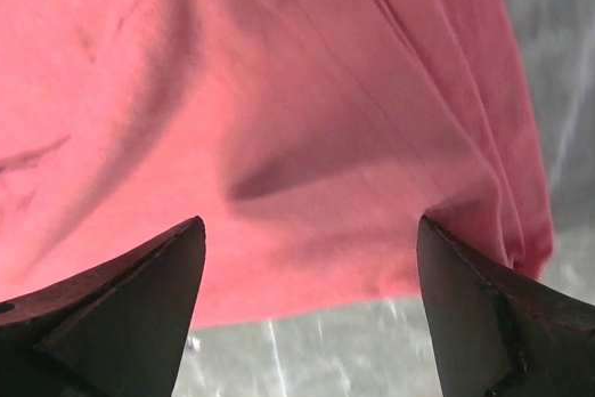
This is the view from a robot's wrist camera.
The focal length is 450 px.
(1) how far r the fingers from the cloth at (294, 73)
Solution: 51 mm
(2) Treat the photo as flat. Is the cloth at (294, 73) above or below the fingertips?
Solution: above
